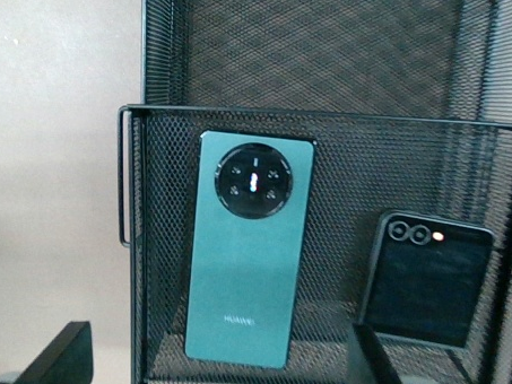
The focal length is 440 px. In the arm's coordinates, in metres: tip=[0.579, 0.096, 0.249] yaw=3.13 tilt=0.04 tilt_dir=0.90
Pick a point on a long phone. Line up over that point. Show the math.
Long phone: at (250, 249)
Where the gripper would land: (237, 246)
Offset right in the picture ≈ 0.008 m
Offset up in the picture ≈ -0.002 m
Picture right, in the arm's axes = (cos(yaw), sin(yaw)) = (cos(3.13), sin(3.13)) = (-1.000, 0.012)
Picture up, in the arm's axes = (-sin(yaw), cos(yaw)) = (-0.012, -1.000)
Move = offset right * picture right + offset up * picture up = 0.008 * (-1.000, 0.012) + (-0.002) * (-0.012, -1.000) = (-0.008, 0.002) m
Goal = tip + move = (0.579, 0.096) + (-0.008, 0.002) = (0.571, 0.098) m
Length of the move = sqrt((-0.008)^2 + 0.002^2) = 0.008 m
Lined up before moving (within 0.02 m)? 0.008 < 0.02, so yes
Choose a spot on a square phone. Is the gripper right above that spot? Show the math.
Square phone: at (426, 278)
Where the gripper would land: (237, 246)
Offset right in the picture ≈ 0.118 m
Offset up in the picture ≈ -0.023 m
Picture right, in the arm's axes = (cos(yaw), sin(yaw)) = (cos(3.13), sin(3.13)) = (-1.000, 0.012)
Picture up, in the arm's axes = (-sin(yaw), cos(yaw)) = (-0.012, -1.000)
Move = offset right * picture right + offset up * picture up = 0.118 * (-1.000, 0.012) + (-0.023) * (-0.012, -1.000) = (-0.118, 0.024) m
Goal = tip + move = (0.579, 0.096) + (-0.118, 0.024) = (0.461, 0.120) m
Length of the move = sqrt((-0.118)^2 + 0.024^2) = 0.120 m
Lined up (within 0.02 m)? 0.120 >= 0.02, so no
